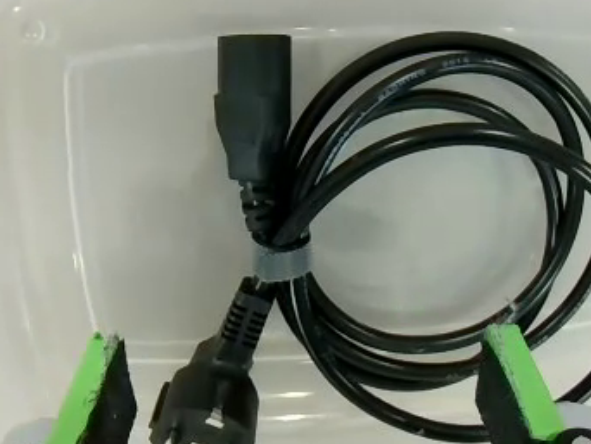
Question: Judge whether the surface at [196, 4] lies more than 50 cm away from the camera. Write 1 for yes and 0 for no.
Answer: 0

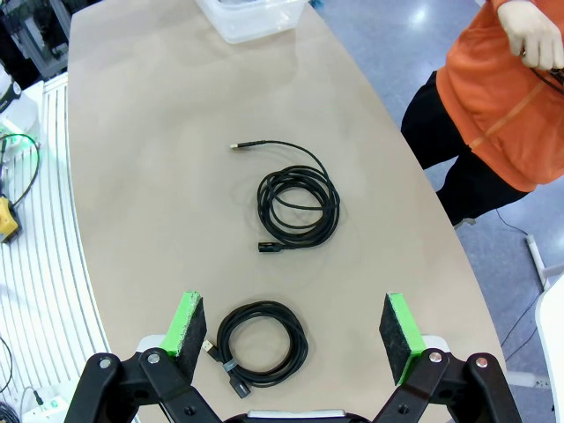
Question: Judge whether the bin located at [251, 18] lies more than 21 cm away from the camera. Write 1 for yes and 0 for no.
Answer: 1

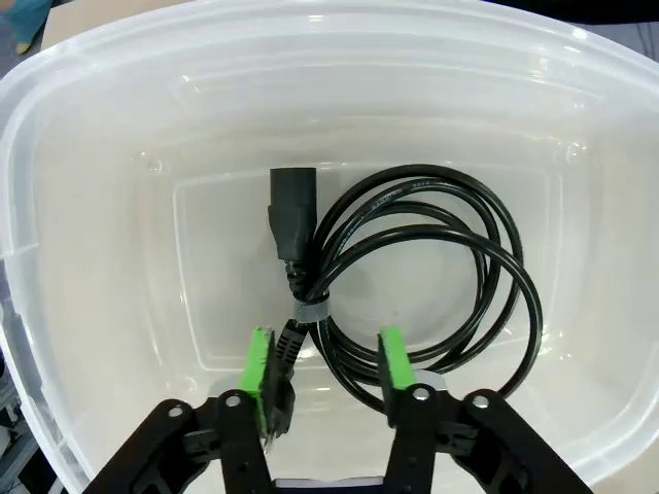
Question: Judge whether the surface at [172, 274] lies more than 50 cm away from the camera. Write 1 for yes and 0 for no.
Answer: 0

